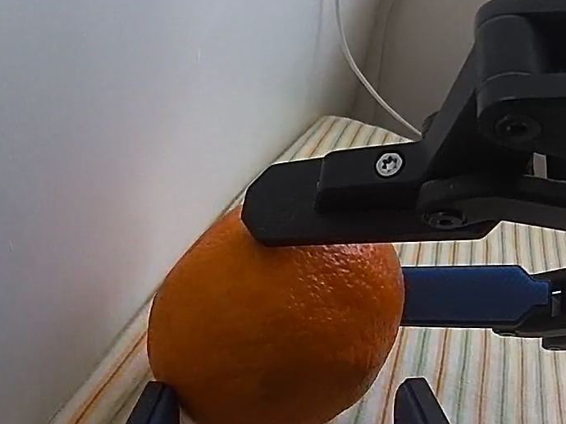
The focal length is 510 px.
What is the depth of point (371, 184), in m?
0.093
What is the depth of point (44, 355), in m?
0.130
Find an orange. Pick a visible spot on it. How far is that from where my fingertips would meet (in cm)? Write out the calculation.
Where the fingertips would meet: pixel (286, 391), depth ≈ 13.1 cm
Orange: pixel (267, 342), depth ≈ 10.4 cm
Ahead = object depth − fingertip depth = 10.4 − 13.1 = -2.7 cm
Right of the fingertips ≈ -0.4 cm
Down from the fingertips ≈ -1.8 cm
Total distance = √(ahead² + right² + down²) = √((-2.7)² + (-0.4)² + (-1.8)²) = 3.3 cm
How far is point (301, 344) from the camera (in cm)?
10.4
